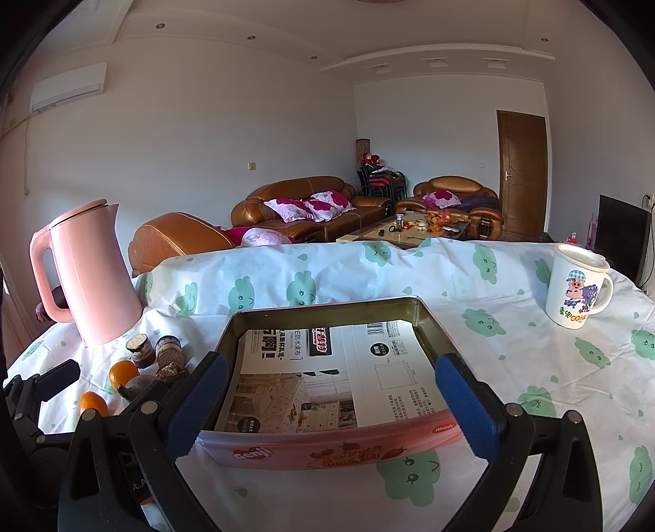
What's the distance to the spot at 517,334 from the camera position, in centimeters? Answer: 23.8
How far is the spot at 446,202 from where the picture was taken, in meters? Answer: 3.146
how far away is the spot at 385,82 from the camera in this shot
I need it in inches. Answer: 138.3
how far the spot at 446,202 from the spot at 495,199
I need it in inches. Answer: 33.1
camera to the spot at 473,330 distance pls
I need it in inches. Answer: 10.2
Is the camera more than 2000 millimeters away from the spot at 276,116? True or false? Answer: true
